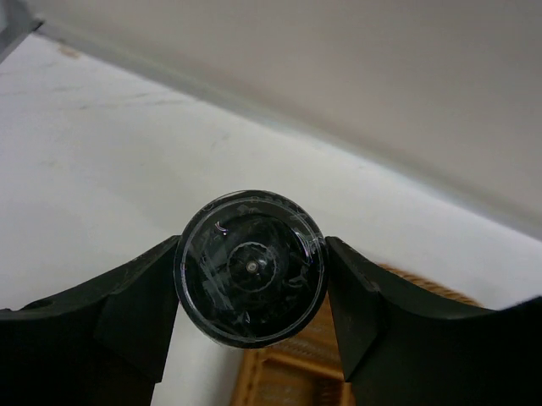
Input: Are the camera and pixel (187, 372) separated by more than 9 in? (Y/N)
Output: Y
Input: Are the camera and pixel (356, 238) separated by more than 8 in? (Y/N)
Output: Y
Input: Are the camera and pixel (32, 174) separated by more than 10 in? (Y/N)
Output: Y
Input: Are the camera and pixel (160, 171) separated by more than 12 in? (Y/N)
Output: Y
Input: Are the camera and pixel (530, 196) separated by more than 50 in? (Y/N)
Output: N
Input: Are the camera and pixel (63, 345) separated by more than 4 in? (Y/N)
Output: N
